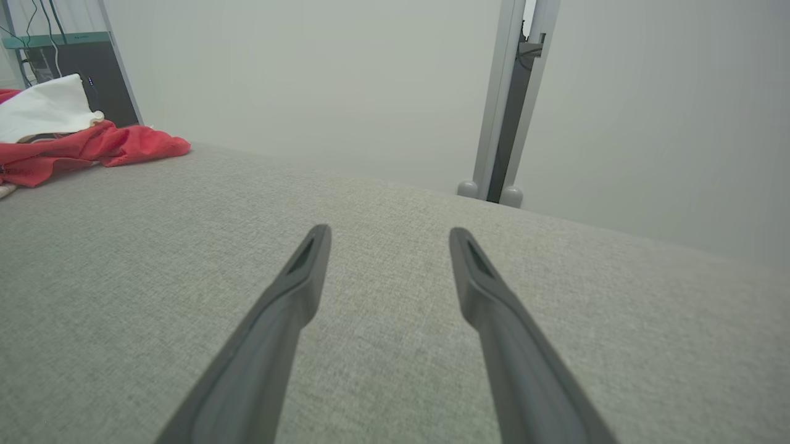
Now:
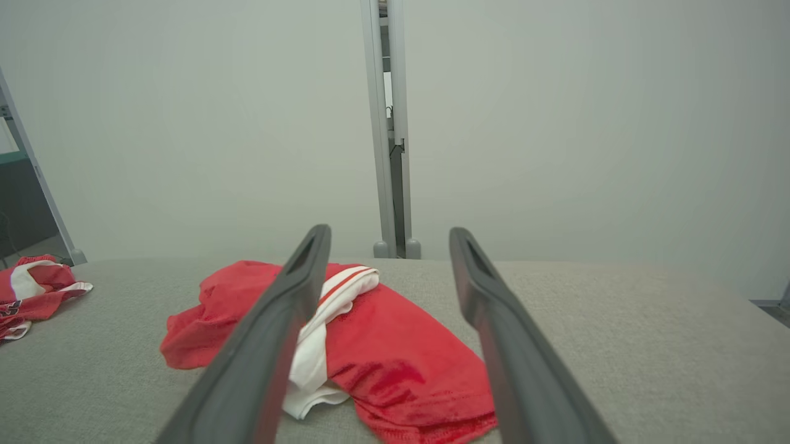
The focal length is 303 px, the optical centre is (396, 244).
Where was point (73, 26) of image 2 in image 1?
out of view
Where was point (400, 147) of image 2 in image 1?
[535, 49]
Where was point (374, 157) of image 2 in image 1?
[494, 56]
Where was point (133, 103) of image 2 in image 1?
out of view
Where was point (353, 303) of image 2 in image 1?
hidden
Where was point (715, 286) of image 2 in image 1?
out of view
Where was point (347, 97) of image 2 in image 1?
out of view
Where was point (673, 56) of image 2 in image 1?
out of view
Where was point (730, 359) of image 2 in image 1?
out of view
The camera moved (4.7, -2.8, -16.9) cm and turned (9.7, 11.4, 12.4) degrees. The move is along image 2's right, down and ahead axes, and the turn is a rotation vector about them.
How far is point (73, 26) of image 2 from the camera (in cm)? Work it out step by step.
Match in image 1: out of view, so can't triangulate
Depth by eye ≈ 69.1 cm
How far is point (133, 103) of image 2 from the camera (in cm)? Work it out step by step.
Match in image 1: out of view, so can't triangulate
Depth by eye ≈ 75.1 cm
